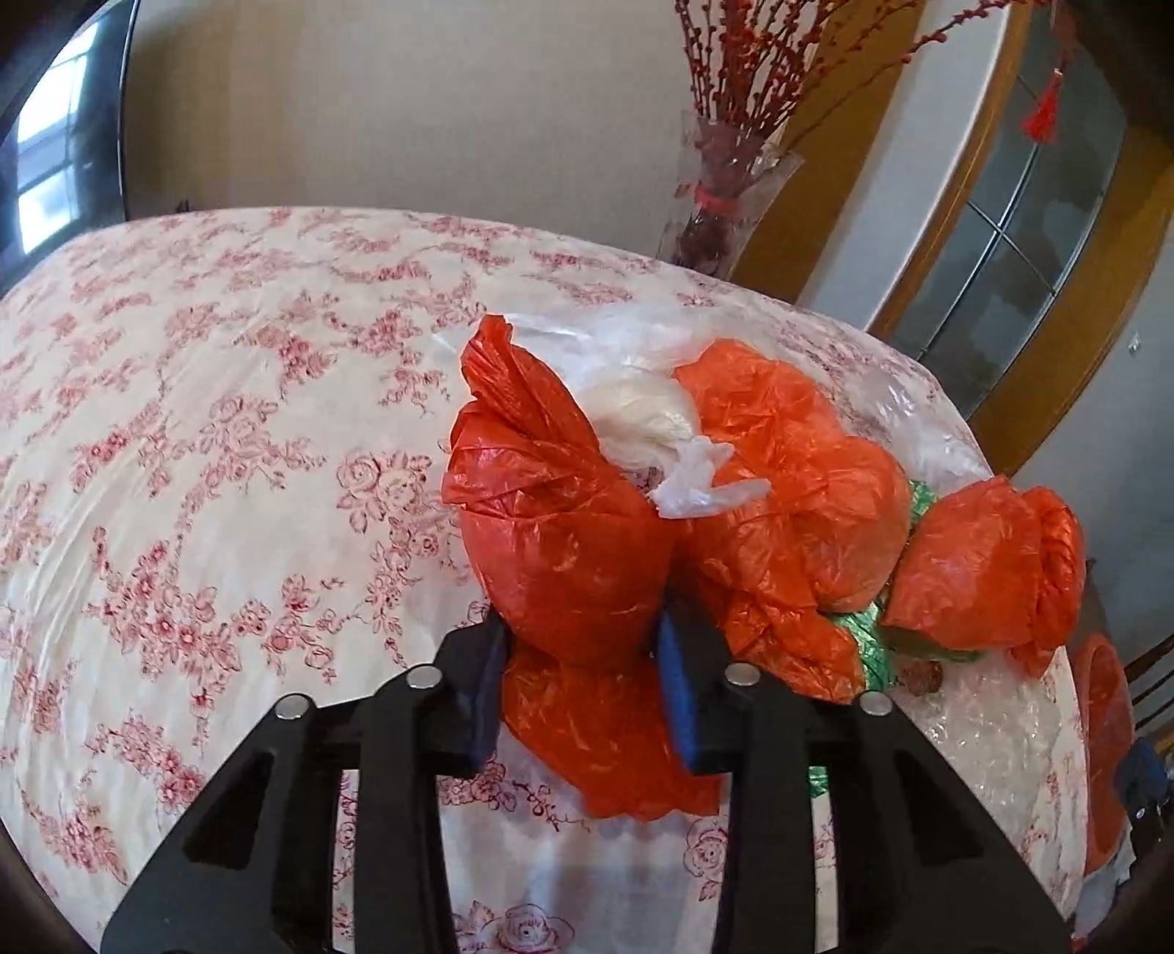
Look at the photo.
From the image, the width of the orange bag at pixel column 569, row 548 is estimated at 3.9 cm.
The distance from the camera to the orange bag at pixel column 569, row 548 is 9.3 cm.
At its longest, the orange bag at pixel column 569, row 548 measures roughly 7.4 cm.
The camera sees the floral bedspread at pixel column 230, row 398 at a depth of 15.3 cm.
